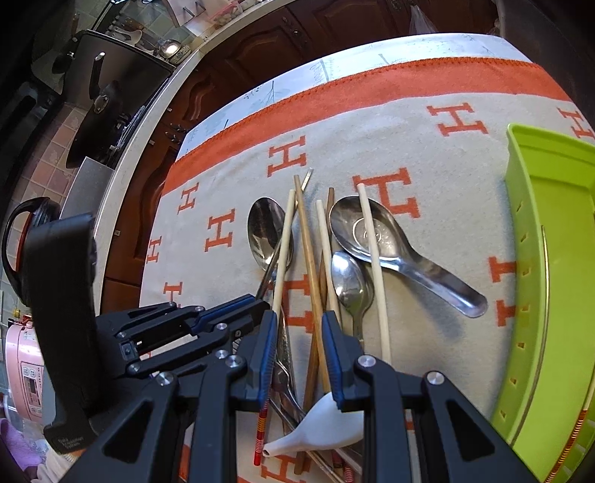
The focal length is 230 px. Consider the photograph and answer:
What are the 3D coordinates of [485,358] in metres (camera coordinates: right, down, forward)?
(0.115, 0.068, 0.091)

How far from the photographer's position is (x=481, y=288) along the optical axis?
4.22 inches

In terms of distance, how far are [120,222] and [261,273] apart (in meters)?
0.375

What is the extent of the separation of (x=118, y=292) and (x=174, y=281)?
0.694ft

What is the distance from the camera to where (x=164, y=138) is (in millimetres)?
475

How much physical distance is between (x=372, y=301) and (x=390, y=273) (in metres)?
0.022

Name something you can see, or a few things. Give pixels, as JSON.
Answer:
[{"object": "green tray", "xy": [554, 284]}]

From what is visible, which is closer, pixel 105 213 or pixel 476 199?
pixel 476 199

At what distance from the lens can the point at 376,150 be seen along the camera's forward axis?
0.581 ft

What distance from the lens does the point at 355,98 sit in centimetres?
21.0

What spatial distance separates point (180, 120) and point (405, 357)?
703 mm

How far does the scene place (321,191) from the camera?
0.628ft

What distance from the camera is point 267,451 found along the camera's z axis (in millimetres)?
132

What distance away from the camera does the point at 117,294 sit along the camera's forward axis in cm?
34.0

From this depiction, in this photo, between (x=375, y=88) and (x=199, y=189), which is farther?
(x=199, y=189)

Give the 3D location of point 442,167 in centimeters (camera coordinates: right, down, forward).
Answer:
(10.9, -5.8, 14.4)

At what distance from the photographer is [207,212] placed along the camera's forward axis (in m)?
0.270

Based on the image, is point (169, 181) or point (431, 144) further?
point (169, 181)
